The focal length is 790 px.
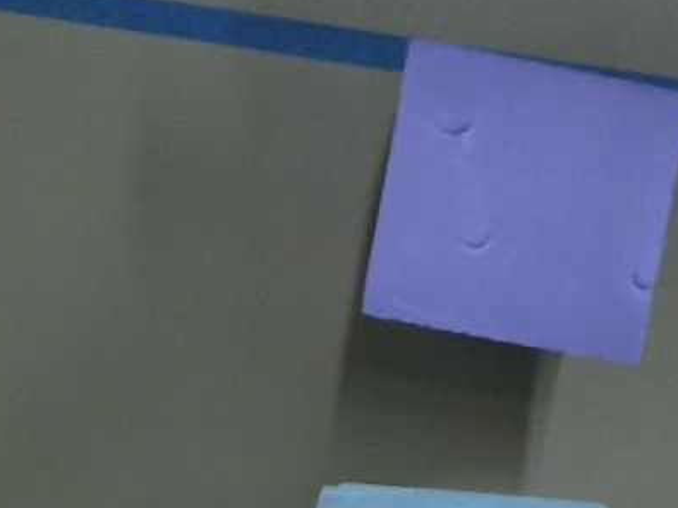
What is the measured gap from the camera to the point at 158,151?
22.6 centimetres

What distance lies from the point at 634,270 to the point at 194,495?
143mm

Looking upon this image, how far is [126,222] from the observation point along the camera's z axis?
22.8 centimetres

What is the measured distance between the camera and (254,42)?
0.728ft

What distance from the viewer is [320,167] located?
0.735 feet

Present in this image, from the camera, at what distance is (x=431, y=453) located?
231 mm

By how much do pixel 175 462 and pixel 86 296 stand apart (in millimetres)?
55

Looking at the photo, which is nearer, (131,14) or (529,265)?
(529,265)

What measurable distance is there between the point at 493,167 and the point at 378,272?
0.106ft

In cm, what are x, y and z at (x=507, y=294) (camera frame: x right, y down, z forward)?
(3.5, 0.9, 16.5)

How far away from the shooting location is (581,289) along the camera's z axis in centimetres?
16.4

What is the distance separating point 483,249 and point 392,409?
0.268 feet

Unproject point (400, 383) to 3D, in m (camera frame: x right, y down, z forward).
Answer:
(0.018, 0.038, 0.229)

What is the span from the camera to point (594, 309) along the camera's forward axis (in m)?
0.164

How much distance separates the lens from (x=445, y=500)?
0.497ft

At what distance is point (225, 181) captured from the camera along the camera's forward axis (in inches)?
8.89

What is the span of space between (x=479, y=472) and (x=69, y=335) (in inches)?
4.93

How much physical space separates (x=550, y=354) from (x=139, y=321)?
119mm

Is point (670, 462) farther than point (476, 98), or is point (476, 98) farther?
point (670, 462)

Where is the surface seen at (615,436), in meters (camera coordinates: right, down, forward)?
(0.081, 0.054, 0.228)
